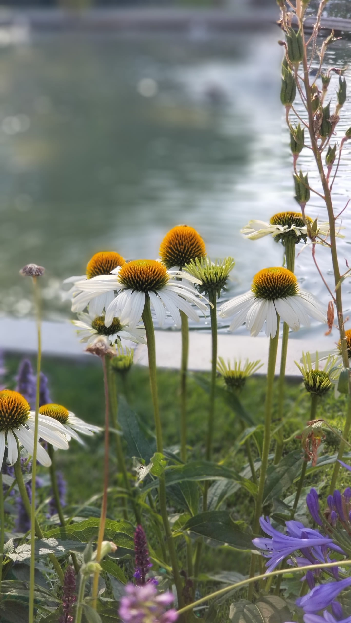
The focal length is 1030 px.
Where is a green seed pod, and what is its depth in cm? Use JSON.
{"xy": [287, 85], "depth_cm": 75.7}
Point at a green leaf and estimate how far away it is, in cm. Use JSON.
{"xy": [196, 473], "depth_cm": 84.4}
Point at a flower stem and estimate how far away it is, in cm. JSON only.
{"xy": [160, 445], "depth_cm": 82.2}
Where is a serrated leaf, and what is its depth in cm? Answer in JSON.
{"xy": [92, 530], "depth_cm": 81.5}
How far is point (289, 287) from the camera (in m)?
0.831
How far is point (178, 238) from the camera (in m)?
0.912
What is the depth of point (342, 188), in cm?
106.8
